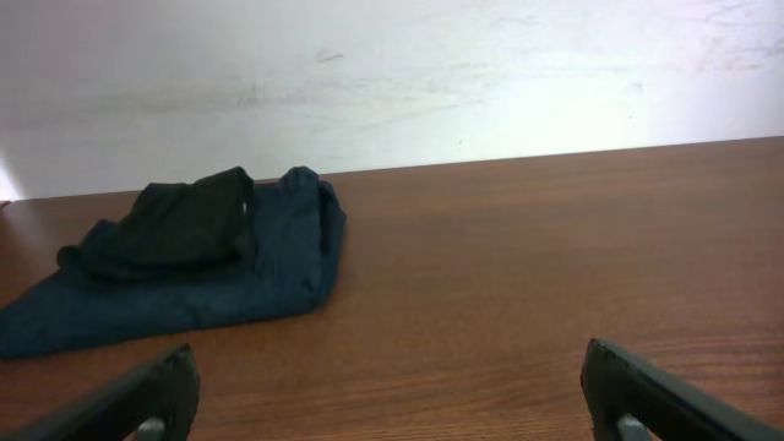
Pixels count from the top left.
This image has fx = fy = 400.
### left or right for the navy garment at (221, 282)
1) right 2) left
2

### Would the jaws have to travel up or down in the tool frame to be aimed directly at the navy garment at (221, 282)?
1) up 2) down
2

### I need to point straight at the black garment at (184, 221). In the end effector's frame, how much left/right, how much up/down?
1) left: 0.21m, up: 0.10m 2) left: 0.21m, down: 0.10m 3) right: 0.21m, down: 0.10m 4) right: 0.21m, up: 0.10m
2

